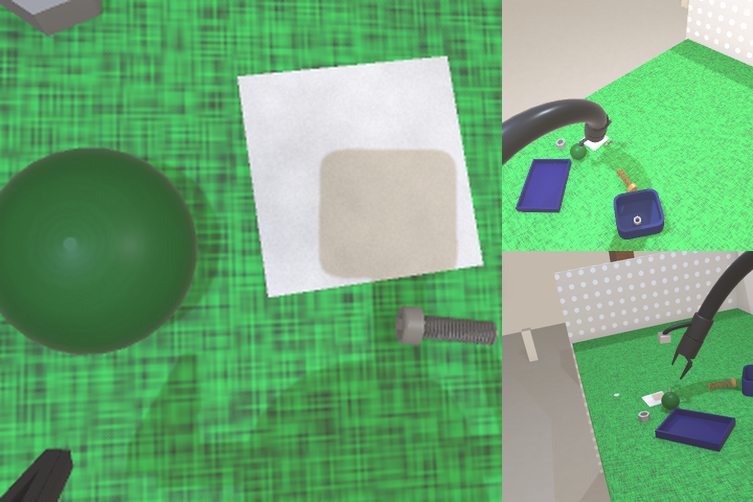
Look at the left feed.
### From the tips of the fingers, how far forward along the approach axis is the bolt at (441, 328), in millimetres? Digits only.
90

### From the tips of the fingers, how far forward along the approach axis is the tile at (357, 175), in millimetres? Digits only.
119

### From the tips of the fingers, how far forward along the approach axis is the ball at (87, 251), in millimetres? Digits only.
47

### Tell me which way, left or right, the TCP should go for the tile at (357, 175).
right

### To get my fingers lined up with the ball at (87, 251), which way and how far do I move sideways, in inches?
left: 2.1

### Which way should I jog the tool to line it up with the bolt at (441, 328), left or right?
right

